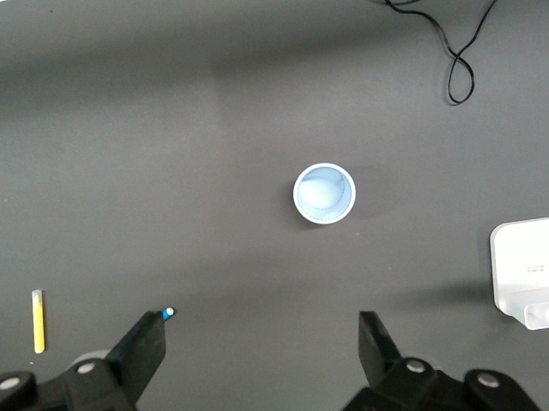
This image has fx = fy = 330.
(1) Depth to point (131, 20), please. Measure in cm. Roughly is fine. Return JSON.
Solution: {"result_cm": 56}
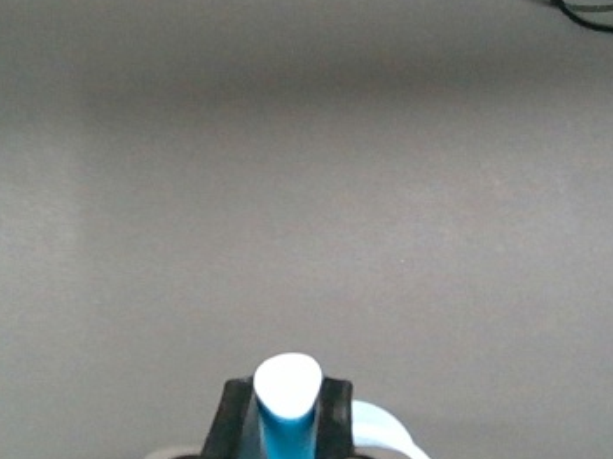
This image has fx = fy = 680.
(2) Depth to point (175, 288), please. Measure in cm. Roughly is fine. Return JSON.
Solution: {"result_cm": 41}
